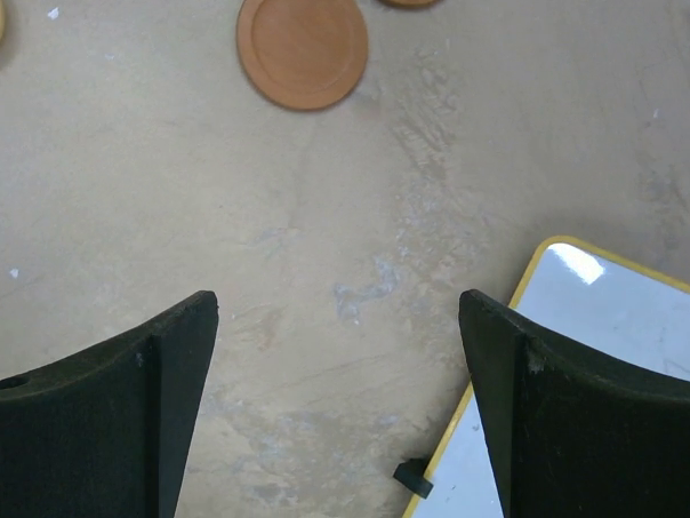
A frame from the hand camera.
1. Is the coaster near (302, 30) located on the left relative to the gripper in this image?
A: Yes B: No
A
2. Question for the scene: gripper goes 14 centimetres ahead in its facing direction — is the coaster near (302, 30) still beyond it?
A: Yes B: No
A
